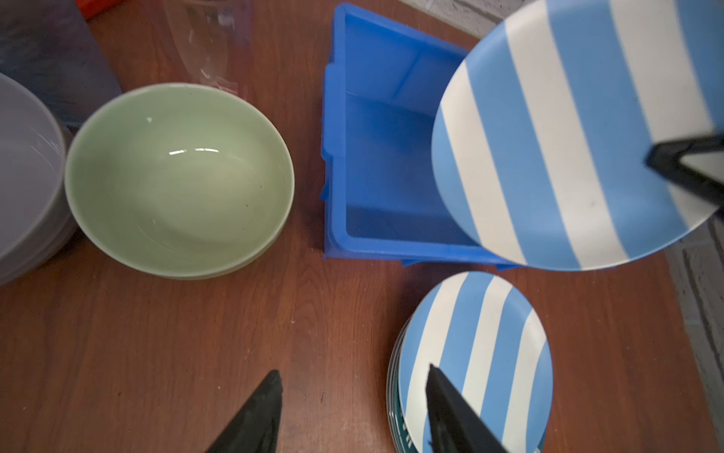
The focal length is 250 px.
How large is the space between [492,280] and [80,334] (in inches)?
16.08

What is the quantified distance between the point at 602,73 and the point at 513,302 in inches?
9.34

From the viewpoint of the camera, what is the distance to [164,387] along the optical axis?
215 mm

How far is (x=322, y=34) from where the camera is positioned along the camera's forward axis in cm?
36.1

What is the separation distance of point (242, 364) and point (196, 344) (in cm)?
4.4

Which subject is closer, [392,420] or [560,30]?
[560,30]

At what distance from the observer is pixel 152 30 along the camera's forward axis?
283 millimetres

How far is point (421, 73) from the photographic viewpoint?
0.329 m

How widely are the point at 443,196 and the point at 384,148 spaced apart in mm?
158

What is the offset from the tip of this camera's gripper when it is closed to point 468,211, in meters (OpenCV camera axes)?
(0.093, -0.067, 0.116)

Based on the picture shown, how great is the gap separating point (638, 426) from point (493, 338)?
310 millimetres

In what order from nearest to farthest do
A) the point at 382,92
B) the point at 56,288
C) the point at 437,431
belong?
the point at 437,431
the point at 56,288
the point at 382,92

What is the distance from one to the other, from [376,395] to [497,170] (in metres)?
0.239

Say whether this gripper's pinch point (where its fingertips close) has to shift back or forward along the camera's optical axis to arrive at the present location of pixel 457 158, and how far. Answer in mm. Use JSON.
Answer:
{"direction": "forward", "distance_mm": 115}

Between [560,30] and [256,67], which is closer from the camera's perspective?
[560,30]

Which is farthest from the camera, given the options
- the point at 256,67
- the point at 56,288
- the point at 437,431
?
the point at 256,67

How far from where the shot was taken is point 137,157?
23.0 cm

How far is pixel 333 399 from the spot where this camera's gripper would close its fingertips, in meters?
0.196

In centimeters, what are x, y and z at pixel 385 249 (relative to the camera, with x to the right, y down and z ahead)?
(2.3, 1.2, 20.2)

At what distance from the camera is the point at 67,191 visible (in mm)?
169

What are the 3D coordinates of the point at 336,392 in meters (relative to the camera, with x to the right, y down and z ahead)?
(-0.021, 0.152, 0.260)

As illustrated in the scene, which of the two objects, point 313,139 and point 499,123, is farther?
point 313,139

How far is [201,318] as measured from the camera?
9.27 inches

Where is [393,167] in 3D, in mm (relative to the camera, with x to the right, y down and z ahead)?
(49, -82, 340)

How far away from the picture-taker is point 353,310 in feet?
0.936

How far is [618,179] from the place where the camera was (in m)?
0.190

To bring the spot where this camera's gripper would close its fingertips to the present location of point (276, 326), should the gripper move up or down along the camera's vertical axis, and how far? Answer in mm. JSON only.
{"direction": "down", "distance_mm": 36}
